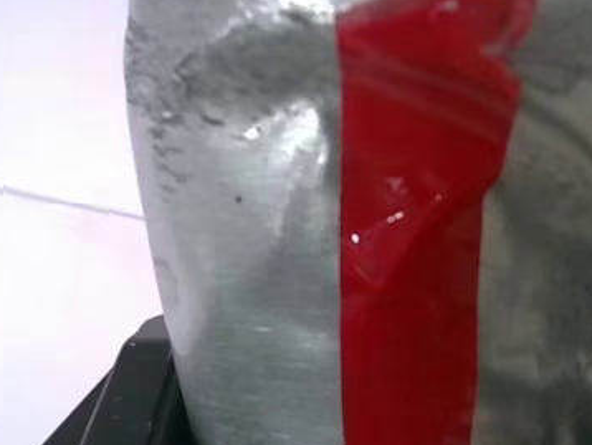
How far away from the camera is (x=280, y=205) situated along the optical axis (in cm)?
5.7

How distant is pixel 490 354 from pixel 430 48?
0.027m

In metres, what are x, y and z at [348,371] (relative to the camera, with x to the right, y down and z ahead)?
(0.005, 0.013, 0.057)

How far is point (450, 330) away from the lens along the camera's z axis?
0.055 metres

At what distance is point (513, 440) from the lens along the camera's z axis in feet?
0.196

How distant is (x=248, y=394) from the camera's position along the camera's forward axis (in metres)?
0.062

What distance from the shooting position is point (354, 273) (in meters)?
0.055

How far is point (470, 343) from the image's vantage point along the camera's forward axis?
5.5cm

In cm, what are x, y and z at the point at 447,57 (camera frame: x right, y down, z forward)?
(1.3, -1.5, 5.9)

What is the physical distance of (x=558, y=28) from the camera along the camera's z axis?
59 millimetres

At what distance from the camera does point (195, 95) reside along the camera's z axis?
0.191ft

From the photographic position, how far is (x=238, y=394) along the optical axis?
6.3cm

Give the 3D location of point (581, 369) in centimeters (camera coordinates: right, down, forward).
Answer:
(2.7, 1.4, 5.9)
